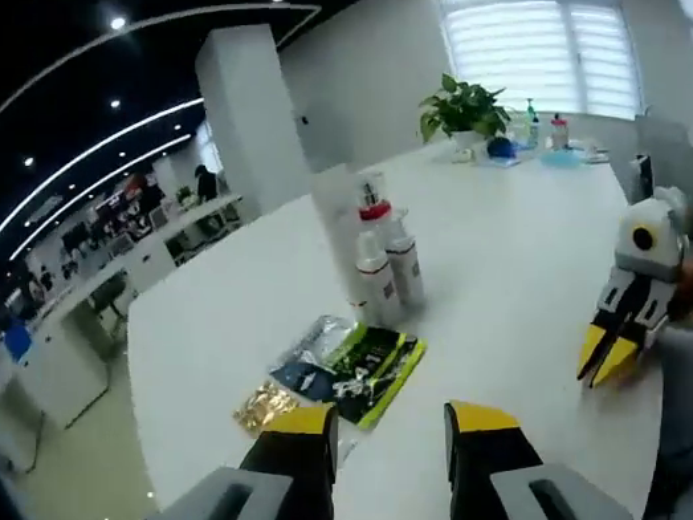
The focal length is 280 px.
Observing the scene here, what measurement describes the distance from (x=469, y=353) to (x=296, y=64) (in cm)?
389.5

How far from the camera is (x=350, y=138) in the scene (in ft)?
10.096

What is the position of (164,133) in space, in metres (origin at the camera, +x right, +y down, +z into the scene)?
(-3.379, -2.304, 3.949)

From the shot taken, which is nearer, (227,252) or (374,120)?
(227,252)

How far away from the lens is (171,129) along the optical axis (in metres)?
3.994

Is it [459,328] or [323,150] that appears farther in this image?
[323,150]

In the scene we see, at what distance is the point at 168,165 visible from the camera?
4.161m

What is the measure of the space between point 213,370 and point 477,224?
516mm

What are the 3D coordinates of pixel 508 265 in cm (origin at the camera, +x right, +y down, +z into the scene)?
(22.9, 0.6, 35.3)

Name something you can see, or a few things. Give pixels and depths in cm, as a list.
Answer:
- bottles [375, 265]: 29.3 cm

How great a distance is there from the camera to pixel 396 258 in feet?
1.013

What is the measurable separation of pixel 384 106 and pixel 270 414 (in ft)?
9.622

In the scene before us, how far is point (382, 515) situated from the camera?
137mm

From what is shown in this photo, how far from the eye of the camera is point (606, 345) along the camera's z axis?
0.150 m

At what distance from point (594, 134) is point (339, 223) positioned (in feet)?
7.863

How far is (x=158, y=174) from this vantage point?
4.055 metres

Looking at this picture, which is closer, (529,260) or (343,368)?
(343,368)

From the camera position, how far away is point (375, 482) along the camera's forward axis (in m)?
0.164
